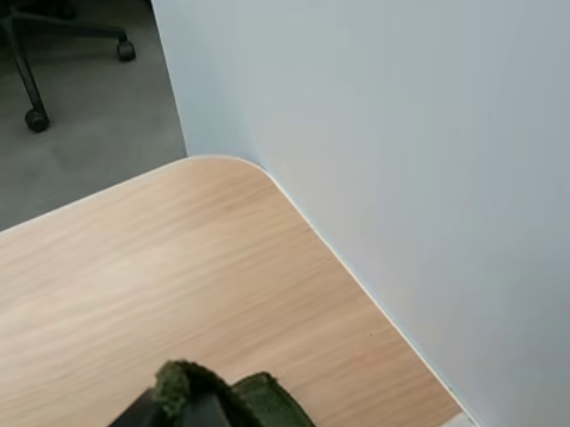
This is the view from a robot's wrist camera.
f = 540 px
Prompt: Along the viewing direction, how far away is the spot at pixel (427, 142)? Use inches. Format: JSON
Response: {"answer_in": 6.9}

Prompt: Please tell me the depth of the spot at pixel (147, 41) as seen from the camera. Use inches. Format: JSON
Response: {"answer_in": 74.5}

Prompt: Not the pixel distance, the real one: how far is the spot at pixel (69, 286) from the spot at pixel (56, 276)? Use inches. Format: JSON
Response: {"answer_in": 0.4}

